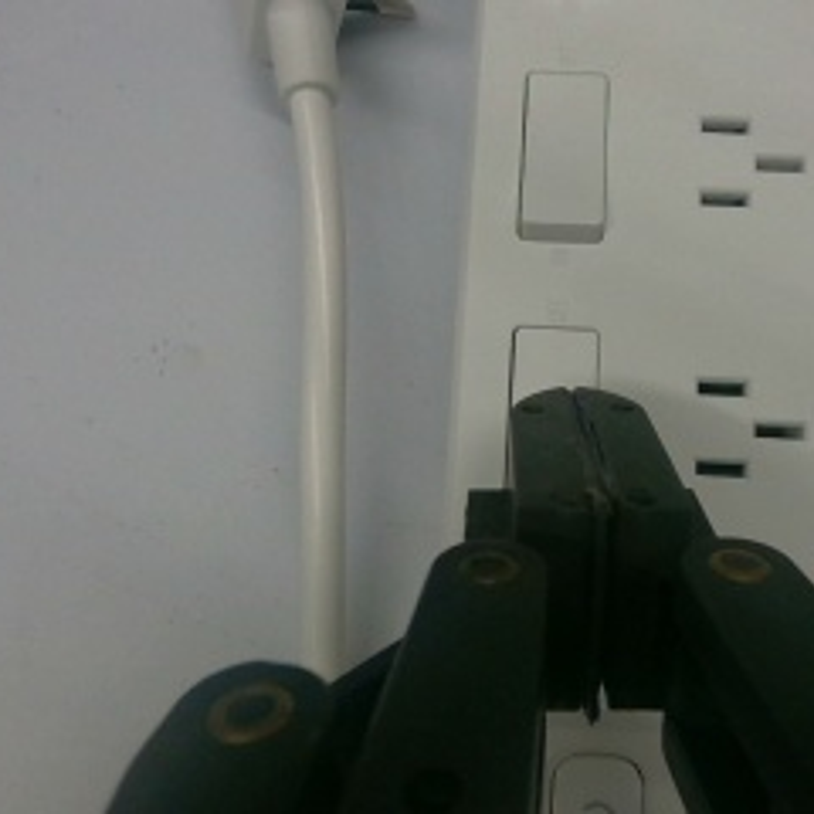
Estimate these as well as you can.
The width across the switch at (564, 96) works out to 1.3 cm.
